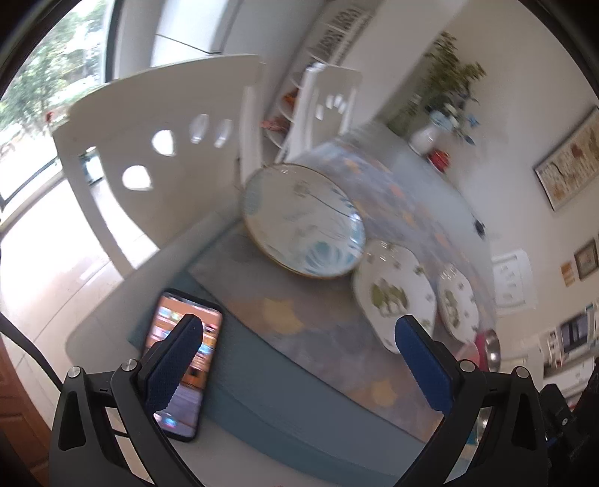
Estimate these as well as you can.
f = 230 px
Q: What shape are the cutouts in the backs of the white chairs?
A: Rounded ovals
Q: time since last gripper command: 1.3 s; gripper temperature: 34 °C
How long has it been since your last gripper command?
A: 1.3 s
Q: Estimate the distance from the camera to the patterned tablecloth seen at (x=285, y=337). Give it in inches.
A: 10.2 inches
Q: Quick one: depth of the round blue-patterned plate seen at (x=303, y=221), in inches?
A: 14.1 inches
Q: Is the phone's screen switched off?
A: No, the phone's screen is lit up.
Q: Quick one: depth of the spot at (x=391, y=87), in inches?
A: 25.7 inches
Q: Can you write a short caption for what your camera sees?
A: A dining table set with patterned plates and a phone near its edge, with white chairs alongside.
